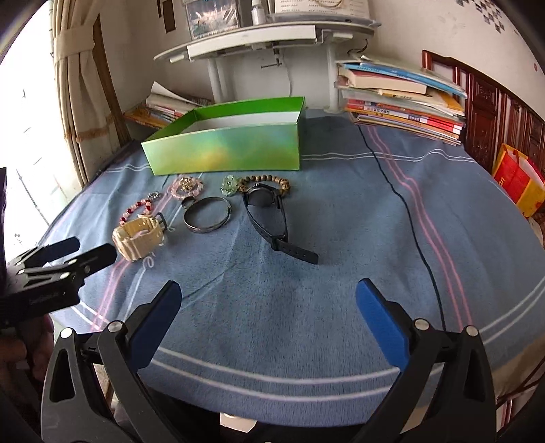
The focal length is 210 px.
Find the distance between the spot at column 138, row 237 and the camera. I need it in millimetres. around 189 mm
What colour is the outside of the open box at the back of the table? The outside of the box is green.
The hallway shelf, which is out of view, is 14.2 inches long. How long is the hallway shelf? The hallway shelf is 14.2 inches long.
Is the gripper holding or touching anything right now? No, the gripper's two black jaws are apart and not holding anything.
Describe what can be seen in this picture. Two black gripper jaws reach over a table with a striped blue-grey cloth, where bracelets and a black strapped item lie in front of an open box, with a stack of books and papers behind.
